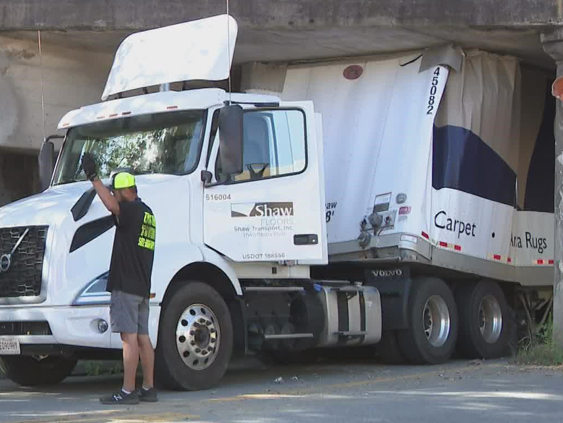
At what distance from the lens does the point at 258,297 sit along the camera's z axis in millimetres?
11811

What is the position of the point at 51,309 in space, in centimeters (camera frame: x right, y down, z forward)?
(-196, 83, 1000)

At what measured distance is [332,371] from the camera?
1346 centimetres

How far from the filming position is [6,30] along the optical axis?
543 inches

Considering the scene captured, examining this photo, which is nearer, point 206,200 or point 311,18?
point 206,200

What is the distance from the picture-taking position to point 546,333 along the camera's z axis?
45.7ft

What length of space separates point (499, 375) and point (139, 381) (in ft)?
11.8

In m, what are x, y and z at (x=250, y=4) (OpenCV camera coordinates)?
(-0.36, -2.46, 14.05)

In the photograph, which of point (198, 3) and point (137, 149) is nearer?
point (137, 149)

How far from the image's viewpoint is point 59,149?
476 inches

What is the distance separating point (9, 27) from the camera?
541 inches

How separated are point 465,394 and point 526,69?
300 inches

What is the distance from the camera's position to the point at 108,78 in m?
13.1

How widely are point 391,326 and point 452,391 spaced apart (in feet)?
12.5

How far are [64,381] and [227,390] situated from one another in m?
2.51

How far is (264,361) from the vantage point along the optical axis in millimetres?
15152

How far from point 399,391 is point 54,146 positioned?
444 cm

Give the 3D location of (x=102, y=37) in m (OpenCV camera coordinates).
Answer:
(-2.18, -2.12, 14.35)

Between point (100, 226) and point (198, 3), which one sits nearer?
point (100, 226)

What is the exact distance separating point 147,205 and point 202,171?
116 centimetres

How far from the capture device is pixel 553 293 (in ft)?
50.0
